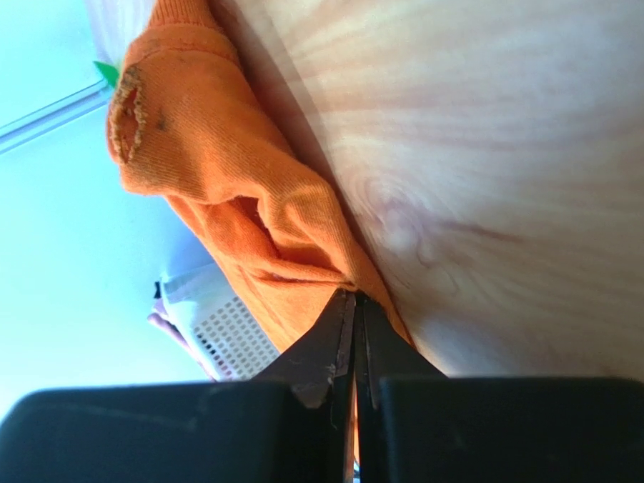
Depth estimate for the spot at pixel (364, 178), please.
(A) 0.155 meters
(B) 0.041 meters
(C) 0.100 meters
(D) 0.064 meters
C
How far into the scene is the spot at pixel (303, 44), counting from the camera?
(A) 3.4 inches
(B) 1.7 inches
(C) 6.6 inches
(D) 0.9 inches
A
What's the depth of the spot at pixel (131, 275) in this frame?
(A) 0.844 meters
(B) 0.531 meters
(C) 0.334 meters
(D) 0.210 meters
A
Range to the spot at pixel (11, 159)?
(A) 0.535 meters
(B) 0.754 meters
B
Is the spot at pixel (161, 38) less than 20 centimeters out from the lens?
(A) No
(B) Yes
B
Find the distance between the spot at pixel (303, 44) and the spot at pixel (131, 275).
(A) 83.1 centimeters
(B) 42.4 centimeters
A
